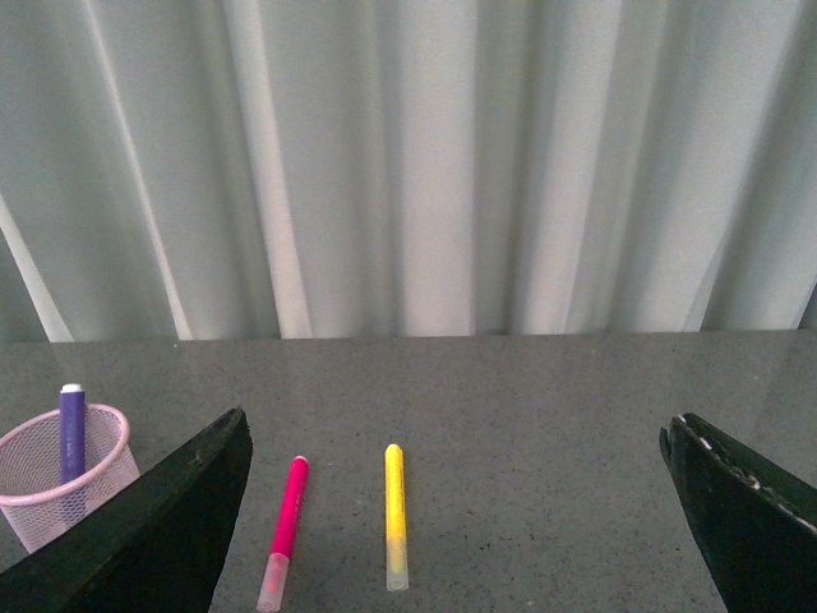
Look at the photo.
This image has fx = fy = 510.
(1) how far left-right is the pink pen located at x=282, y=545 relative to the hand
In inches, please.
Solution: left 4.0 in
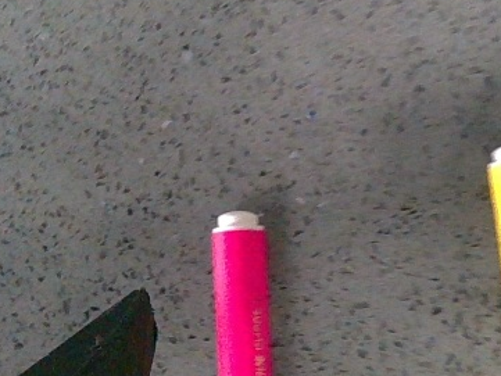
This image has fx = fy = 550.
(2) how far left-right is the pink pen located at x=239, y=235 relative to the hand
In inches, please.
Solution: left 1.3 in
